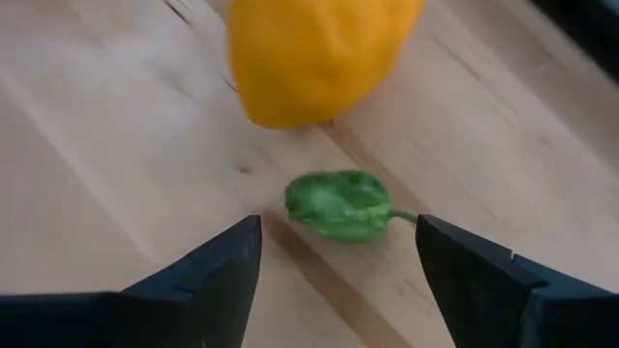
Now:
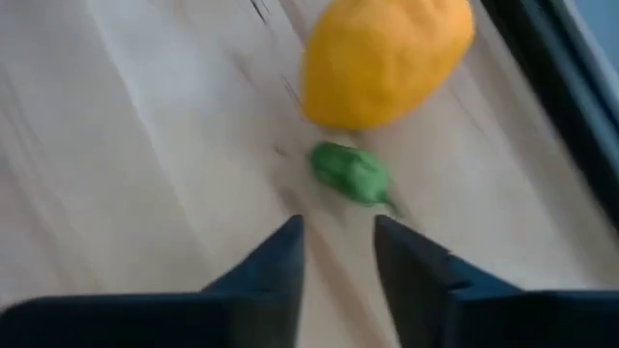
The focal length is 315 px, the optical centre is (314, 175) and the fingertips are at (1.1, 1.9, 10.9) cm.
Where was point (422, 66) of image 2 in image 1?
[375, 13]
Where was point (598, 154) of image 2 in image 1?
out of view
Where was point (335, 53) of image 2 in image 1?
[257, 32]
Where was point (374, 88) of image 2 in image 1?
[323, 63]
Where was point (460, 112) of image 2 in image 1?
[451, 60]
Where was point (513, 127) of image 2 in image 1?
[520, 59]
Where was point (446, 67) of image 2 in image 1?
[411, 4]
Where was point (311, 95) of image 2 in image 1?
[249, 95]
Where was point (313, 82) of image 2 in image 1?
[245, 78]
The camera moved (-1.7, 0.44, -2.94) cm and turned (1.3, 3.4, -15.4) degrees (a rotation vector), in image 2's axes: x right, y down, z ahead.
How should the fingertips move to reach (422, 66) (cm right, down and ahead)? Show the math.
Match in image 1: (375, 13)
Lens distortion: small
Without the rotation = (375, 13) rotated by (-1.3, -3.4, 15.4) degrees = (394, 43)
Parallax in x = 394 − 422 = -28 px
Pixels from centre = 394 − 314 = 80 px
Depth = (focal length × move right − pixels from centre × move ahead) ÷ parallax = (315 × (-1.7) − 80 × (-2.94)) ÷ (-28) = (-535.5 − (-235.2)) ÷ (-28) = -300.3 ÷ (-28) = 10.7 cm
Right of the camera = (x − centre x) × depth ÷ focal length = (422 − 314) × 10.7 ÷ 315 = 3.7 cm
Down from the camera = (y − centre y) × depth ÷ focal length = (66 − 175) × 10.7 ÷ 315 = -3.7 cm
Offset = (right, down, depth) − fingertips = (3.7, -3.7, 10.7) − (1.1, 1.9, 10.9) = (2.6, -5.6, -0.2) cm
Between the fingers? no
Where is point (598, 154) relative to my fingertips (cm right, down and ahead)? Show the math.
Match in image 1: out of view, so can't triangulate
Depth ≈ 15.1 cm
Right of the camera = (x − centre x) × depth ÷ focal length = (598 − 314) × 15.1 ÷ 315 = 13.6 cm
Down from the camera = (y − centre y) × depth ÷ focal length = (154 − 175) × 15.1 ÷ 315 = -1.0 cm
Offset = (right, down, depth) − fingertips = (13.6, -1.0, 15.1) − (1.1, 1.9, 10.9) = (12.5, -2.9, 4.2) cm
Between the fingers? no
